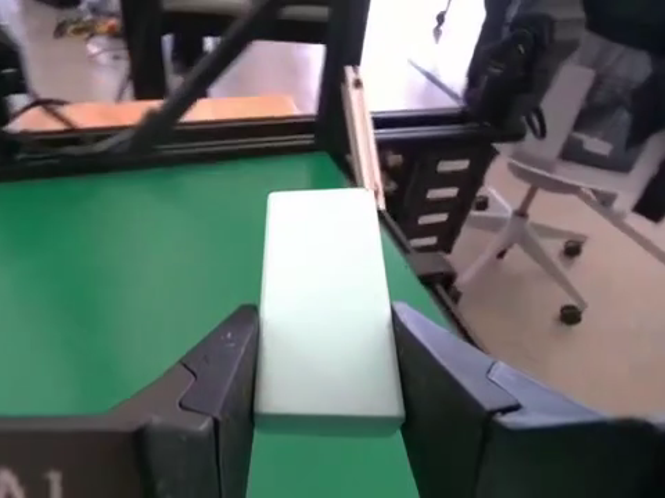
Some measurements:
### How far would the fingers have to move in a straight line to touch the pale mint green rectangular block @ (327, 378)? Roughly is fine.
2 centimetres.

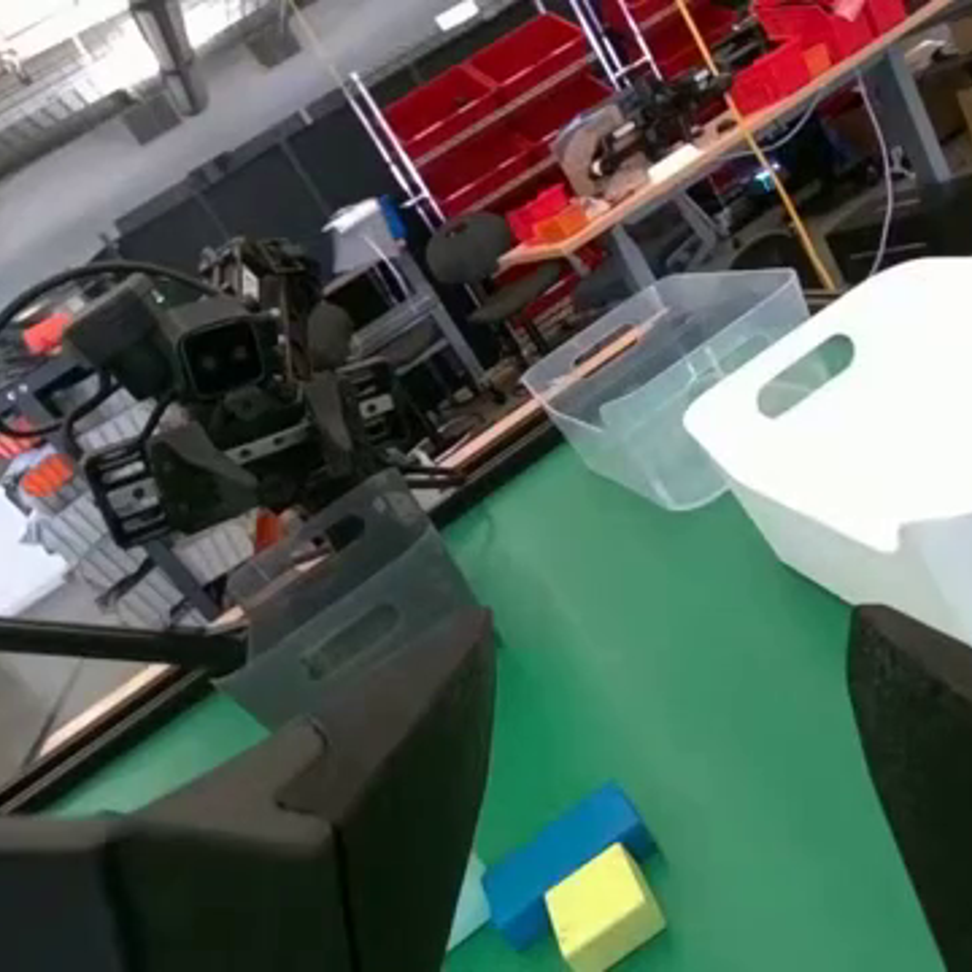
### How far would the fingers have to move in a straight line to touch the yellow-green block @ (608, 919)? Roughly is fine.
20 centimetres.

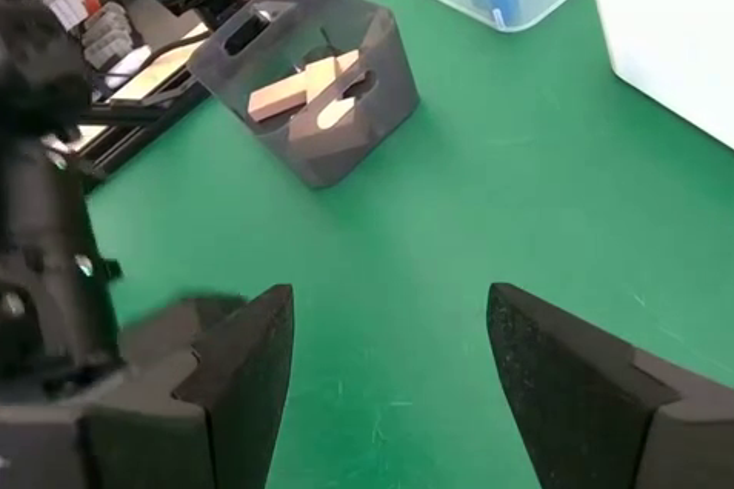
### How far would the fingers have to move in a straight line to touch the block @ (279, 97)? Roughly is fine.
39 centimetres.

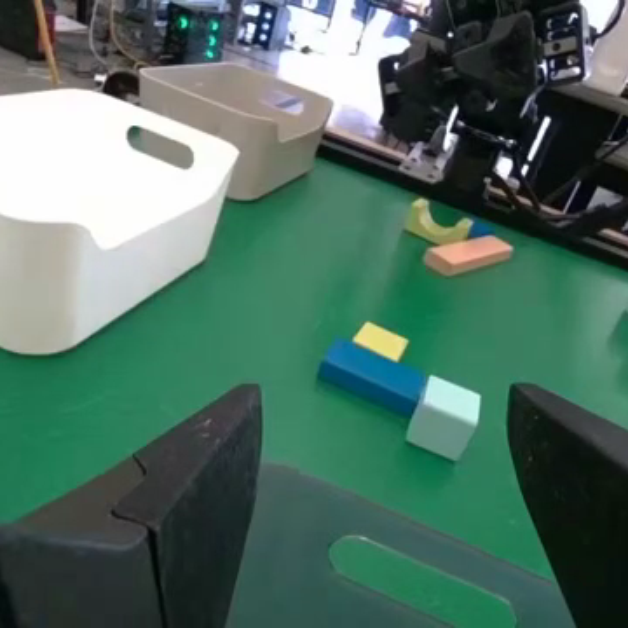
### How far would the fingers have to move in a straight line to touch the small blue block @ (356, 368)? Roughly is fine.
22 centimetres.

